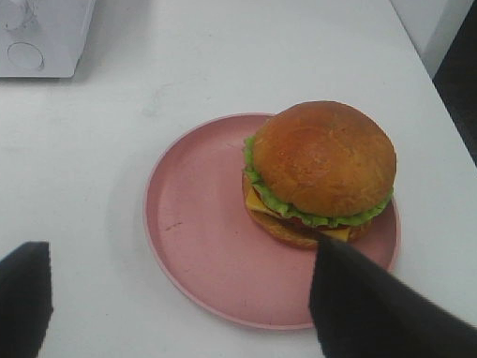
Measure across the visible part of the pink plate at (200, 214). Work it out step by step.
True span: about 18.4 cm
Edges: (193, 129), (258, 326)
Span in the image = sqrt((258 - 193)^2 + (326 - 129)^2) = 207 px
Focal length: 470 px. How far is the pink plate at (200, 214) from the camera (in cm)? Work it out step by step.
Depth = focal length * true span / span in the image = 470 * 18.4 / 207 = 41.8 cm
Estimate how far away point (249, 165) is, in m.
0.381
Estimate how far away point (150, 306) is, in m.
0.362
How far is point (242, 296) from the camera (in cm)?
36.5
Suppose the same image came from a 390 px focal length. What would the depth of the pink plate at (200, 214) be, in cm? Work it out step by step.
Depth = focal length * true span / span in the image = 390 * 18.4 / 207 = 34.7 cm
